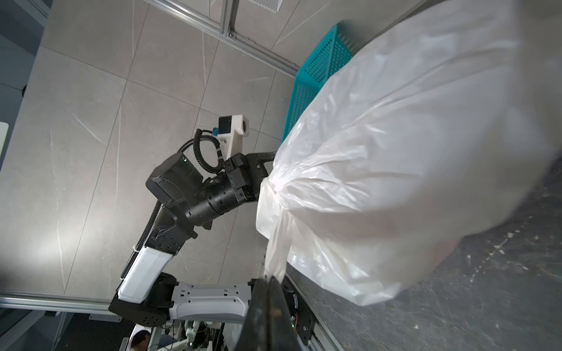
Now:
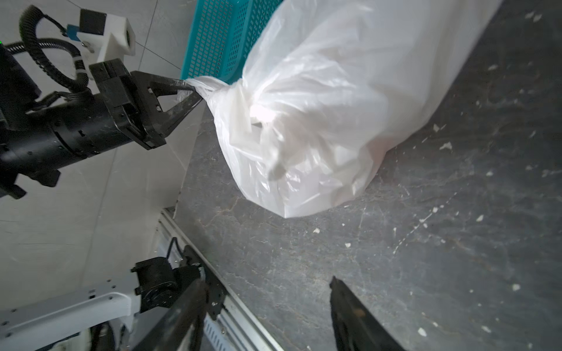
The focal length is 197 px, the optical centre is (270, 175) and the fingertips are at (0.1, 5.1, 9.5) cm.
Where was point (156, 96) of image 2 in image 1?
[262, 166]
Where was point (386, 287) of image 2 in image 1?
[468, 318]
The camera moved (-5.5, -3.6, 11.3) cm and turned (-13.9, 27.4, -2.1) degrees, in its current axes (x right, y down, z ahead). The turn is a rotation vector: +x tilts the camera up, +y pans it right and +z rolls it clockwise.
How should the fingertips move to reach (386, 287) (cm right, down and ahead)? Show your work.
In image 1: (468, 318)
Lens distortion: small
With the camera's turn undone = (468, 318) rotated by (13.9, -27.4, 2.1) degrees = (320, 234)
Parallax in x = 320 - 386 = -66 px
Pixels from centre = 320 - 270 = 50 px
Depth = (focal length * move right - pixels from centre * move ahead) / parallax = (197 * (-5.5) - 50 * 11.3) / (-66) = (-1083.5 - 565) / (-66) = -1648.5 / (-66) = 25.0 cm
Right of the camera ~ 14.7 cm
Down from the camera ~ 13.3 cm
Offset = (right, down, depth) - fingertips = (14.7, 13.3, 25.0) - (0.1, 5.1, 9.5) = (14.6, 8.2, 15.5) cm
If I closed now, would that point be between the fingertips? no
